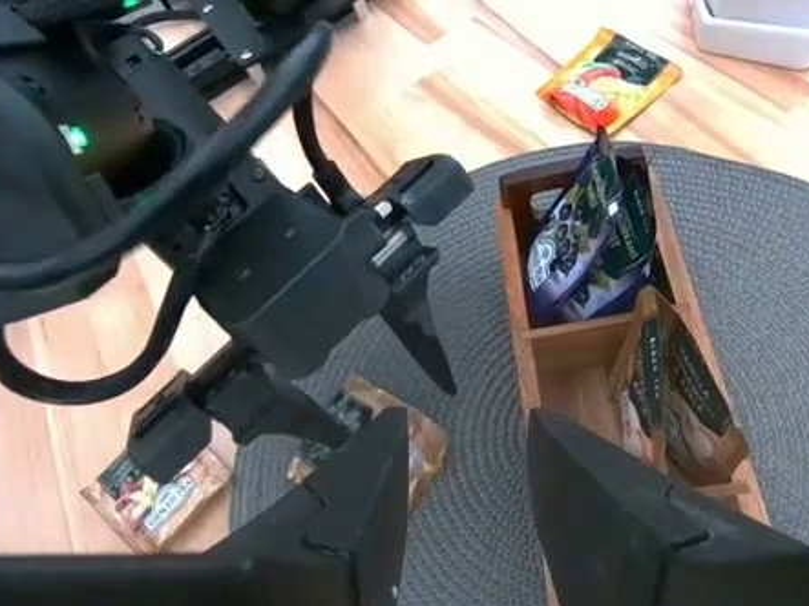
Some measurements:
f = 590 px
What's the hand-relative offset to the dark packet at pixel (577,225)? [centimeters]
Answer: 6.0 cm to the right / 0.8 cm up / 16.5 cm forward
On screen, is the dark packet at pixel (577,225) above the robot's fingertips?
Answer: Yes
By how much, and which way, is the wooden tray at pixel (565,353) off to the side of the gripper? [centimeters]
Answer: 5.7 cm to the right
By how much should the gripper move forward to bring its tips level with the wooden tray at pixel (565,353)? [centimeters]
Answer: Around 15.5 cm
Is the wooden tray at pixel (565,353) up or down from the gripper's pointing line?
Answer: Down
